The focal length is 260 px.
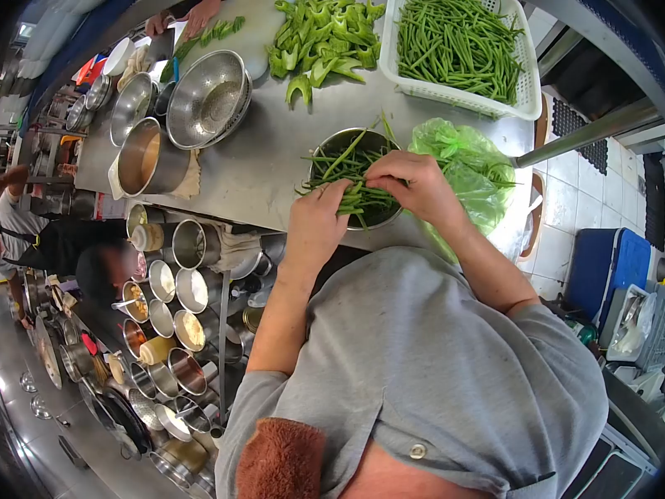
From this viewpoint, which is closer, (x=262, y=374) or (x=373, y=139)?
(x=262, y=374)

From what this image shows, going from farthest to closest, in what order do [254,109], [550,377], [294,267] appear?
[254,109] → [294,267] → [550,377]

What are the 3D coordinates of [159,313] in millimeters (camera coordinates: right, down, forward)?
(-522, 192, 625)

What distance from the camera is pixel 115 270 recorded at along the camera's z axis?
2.087 ft

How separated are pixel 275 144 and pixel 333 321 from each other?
0.382 metres

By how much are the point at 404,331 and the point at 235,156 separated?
1.623 feet

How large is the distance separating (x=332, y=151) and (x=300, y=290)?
248 millimetres

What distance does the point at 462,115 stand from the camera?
410 mm

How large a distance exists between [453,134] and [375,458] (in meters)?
0.476

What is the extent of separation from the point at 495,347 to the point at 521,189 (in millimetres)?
372

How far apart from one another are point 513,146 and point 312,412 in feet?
1.821

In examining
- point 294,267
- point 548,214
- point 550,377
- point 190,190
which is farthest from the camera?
point 548,214

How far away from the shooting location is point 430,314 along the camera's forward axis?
0.259m

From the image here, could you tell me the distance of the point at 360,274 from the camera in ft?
1.176

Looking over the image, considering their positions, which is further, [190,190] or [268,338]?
[190,190]

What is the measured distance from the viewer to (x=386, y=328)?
0.786 ft

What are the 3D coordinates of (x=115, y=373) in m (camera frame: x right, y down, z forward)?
(-0.942, 0.538, 0.700)

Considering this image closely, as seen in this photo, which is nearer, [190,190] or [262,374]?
[262,374]

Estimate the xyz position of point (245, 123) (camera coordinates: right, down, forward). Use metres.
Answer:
(-0.195, -0.284, 0.499)

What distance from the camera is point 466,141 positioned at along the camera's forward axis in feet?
1.238

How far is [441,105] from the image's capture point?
42.0 cm

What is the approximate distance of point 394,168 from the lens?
27.7 cm

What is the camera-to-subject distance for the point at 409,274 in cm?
33.4
